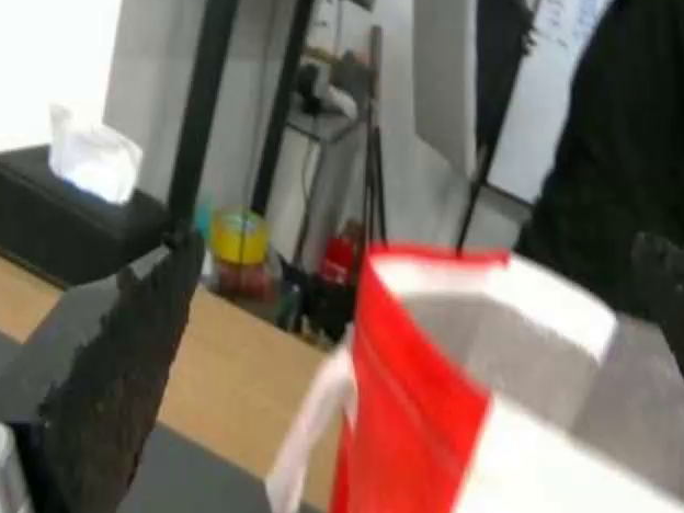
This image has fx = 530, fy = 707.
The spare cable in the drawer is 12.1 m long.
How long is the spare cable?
12.1 m
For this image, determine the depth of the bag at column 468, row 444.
roughly 20.8 cm
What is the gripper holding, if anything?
The gripper doesn't appear to be holding anything.
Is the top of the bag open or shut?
Open
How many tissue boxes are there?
One
